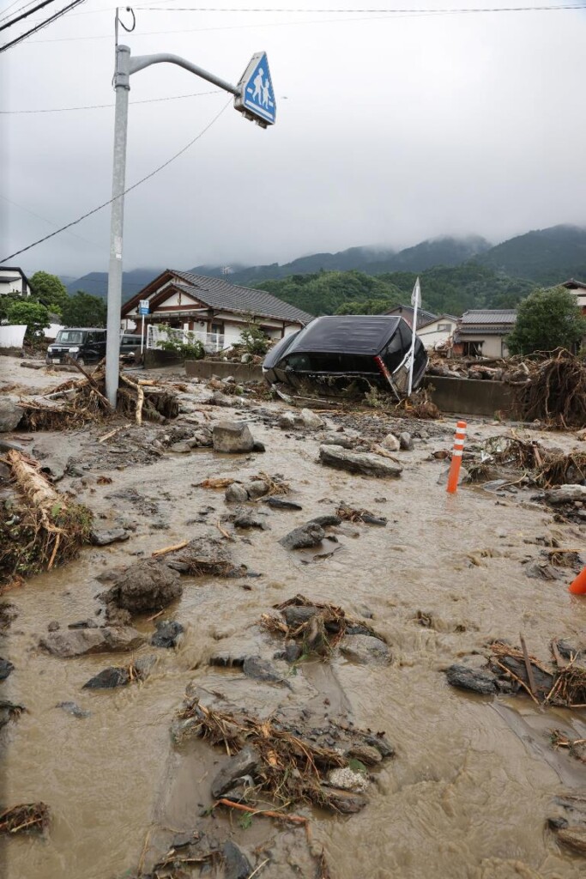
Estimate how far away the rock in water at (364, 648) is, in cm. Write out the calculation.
Opposite edges: (339, 650), (391, 654)
True size ≈ 29.8 cm
Size in the image = √((391 − 339)² + (654 − 650)²) = 52 px
Focal length ≈ 510 px
Depth = focal length × true size / size in the image = 510 × 29.8 / 52 = 292.3 cm
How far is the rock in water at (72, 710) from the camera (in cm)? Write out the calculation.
Opposite edges: (58, 702), (87, 716)
True size ≈ 14.5 cm
Size in the image = √((87 − 58)² + (716 − 702)²) = 32 px
Depth = focal length × true size / size in the image = 510 × 14.5 / 32 = 231.1 cm
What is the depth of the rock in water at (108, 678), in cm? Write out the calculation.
Opposite edges: (83, 685), (128, 682)
True size ≈ 22.2 cm
Size in the image = √((128 − 83)² + (685 − 682)²) = 45 px
Depth = focal length × true size / size in the image = 510 × 22.2 / 45 = 251.6 cm
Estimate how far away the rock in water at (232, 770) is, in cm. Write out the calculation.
Opposite edges: (210, 792), (259, 756)
True size ≈ 23.3 cm
Size in the image = √((259 − 210)² + (792 − 756)²) = 61 px
Depth = focal length × true size / size in the image = 510 × 23.3 / 61 = 194.8 cm
